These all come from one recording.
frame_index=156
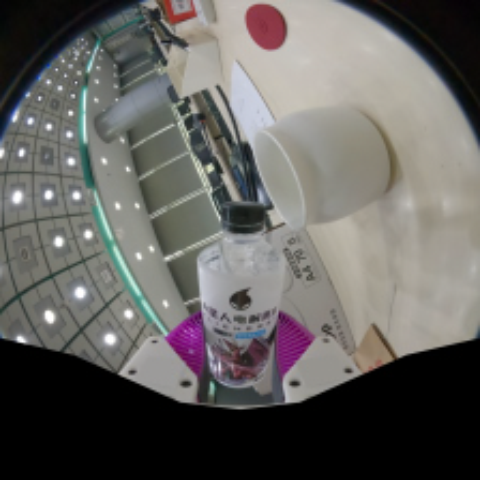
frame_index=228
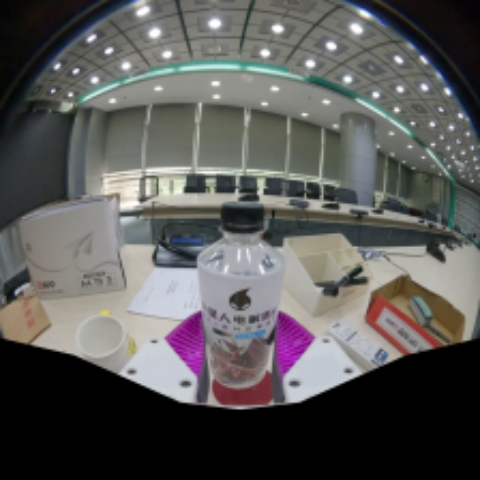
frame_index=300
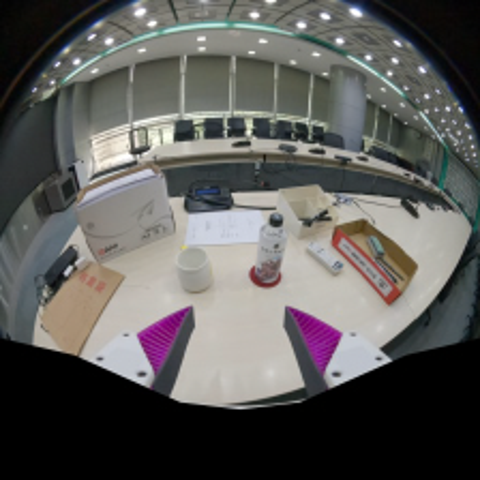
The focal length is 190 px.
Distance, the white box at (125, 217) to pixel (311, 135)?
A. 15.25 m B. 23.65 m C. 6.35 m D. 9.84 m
C
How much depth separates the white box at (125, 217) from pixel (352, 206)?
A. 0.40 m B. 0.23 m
A
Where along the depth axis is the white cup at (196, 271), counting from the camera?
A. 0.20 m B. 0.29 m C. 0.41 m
C
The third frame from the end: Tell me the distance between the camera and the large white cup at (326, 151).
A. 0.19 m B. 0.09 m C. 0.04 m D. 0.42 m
B
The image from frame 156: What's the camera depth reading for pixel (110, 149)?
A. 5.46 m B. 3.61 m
B
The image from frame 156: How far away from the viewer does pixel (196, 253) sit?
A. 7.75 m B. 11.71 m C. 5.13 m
C
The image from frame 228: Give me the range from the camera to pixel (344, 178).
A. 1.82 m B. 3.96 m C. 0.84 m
B
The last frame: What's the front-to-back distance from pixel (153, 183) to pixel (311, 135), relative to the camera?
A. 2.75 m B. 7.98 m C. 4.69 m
C
